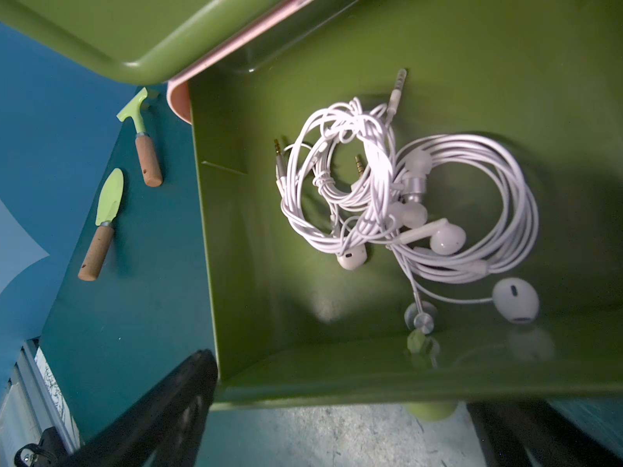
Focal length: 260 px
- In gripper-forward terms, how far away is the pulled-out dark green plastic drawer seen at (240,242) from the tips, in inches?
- approximately 2.9 inches
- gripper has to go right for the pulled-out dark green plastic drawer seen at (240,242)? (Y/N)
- N
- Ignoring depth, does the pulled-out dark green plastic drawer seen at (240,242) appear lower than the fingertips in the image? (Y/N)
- N
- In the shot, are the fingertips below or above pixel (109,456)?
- above
